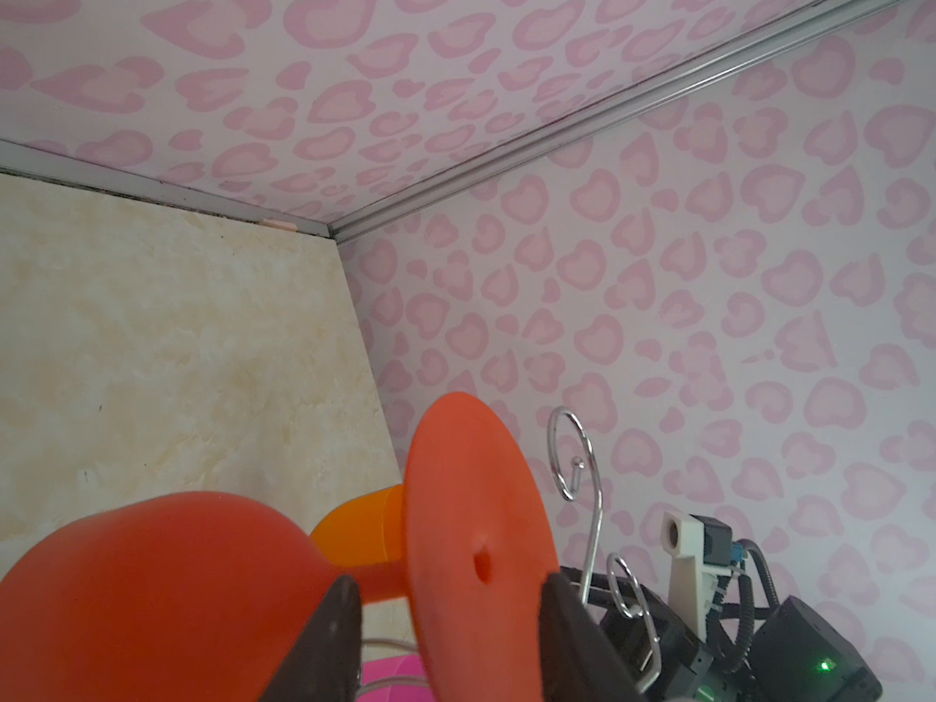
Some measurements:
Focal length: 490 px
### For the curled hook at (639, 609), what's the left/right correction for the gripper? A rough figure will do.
Roughly 6 in to the right for the curled hook at (639, 609).

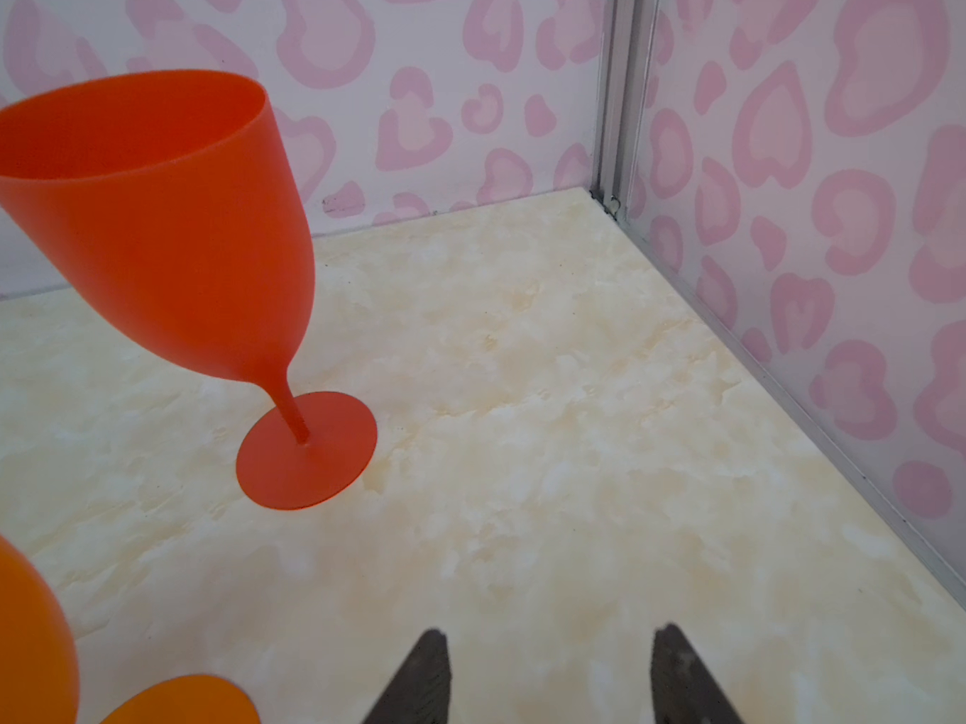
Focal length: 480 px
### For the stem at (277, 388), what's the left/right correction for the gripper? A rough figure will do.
Roughly 5 in to the left for the stem at (277, 388).

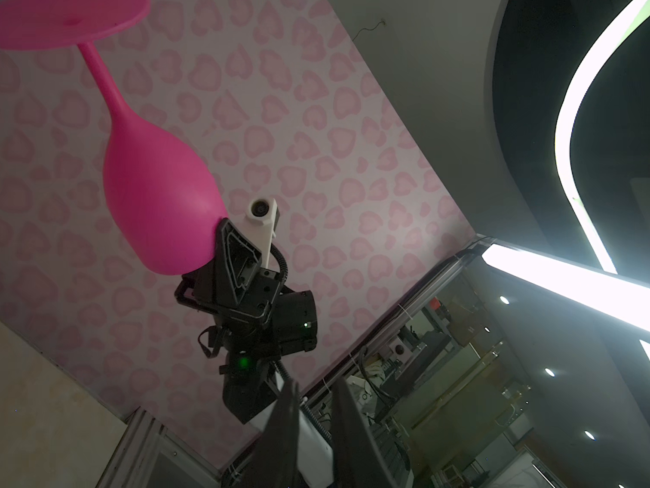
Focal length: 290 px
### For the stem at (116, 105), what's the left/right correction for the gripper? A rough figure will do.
Roughly 5 in to the left for the stem at (116, 105).

